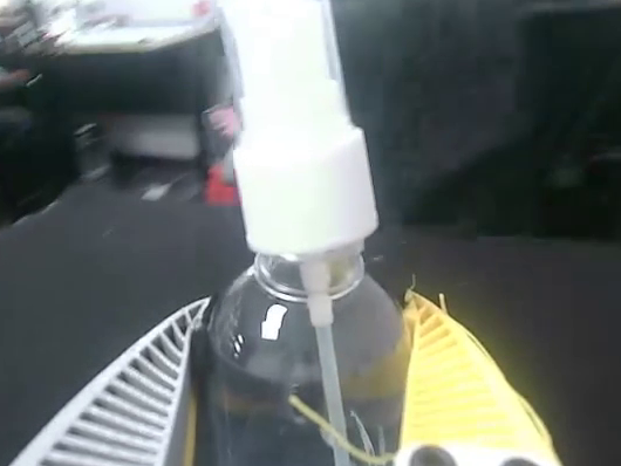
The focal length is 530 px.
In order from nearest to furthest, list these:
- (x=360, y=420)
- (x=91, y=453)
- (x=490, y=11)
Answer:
(x=91, y=453) < (x=360, y=420) < (x=490, y=11)

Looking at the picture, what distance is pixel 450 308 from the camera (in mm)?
368

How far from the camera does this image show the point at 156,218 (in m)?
0.514

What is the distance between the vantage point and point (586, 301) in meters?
0.372

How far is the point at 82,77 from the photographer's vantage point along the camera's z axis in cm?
195.3

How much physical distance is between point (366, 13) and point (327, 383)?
50.6cm

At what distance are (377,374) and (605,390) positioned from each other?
25.3cm

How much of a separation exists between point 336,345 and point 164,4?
8.605 feet

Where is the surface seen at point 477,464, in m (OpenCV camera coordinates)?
(0.024, 0.033, 0.077)

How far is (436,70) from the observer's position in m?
0.532

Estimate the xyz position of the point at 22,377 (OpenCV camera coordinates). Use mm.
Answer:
(-174, 88, 321)

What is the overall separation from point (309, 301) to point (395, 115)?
49.0cm

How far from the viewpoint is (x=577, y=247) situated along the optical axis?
43.7 cm

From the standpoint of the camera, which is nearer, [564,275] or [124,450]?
[124,450]

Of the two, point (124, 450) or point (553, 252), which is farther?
point (553, 252)

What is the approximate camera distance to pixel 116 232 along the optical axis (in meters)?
0.493

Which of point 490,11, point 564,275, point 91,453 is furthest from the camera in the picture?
point 490,11

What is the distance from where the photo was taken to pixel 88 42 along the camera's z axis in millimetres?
1966

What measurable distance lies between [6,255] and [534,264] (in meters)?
0.444

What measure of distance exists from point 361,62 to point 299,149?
0.499 m

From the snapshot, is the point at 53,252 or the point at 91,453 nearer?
the point at 91,453

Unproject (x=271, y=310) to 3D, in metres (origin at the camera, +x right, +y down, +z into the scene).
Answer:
(-0.008, 0.015, 0.103)

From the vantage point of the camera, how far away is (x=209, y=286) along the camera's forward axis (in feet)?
1.310
